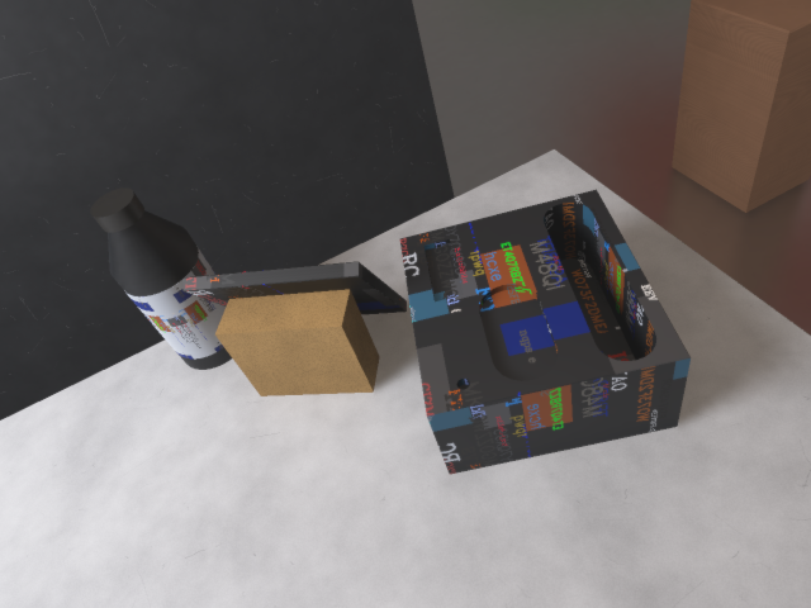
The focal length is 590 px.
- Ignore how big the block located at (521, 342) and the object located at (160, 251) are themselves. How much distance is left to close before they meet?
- 14.5 cm.
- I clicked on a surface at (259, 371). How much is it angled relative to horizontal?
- 90°.
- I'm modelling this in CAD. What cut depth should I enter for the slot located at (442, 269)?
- 0.4 cm.
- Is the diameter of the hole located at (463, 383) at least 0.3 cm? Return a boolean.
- True
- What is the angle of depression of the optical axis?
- 46°.
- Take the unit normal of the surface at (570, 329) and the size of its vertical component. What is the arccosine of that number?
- 0°.
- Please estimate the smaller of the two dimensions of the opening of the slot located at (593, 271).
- 3.2 cm.
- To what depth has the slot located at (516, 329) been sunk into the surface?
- 0.5 cm.
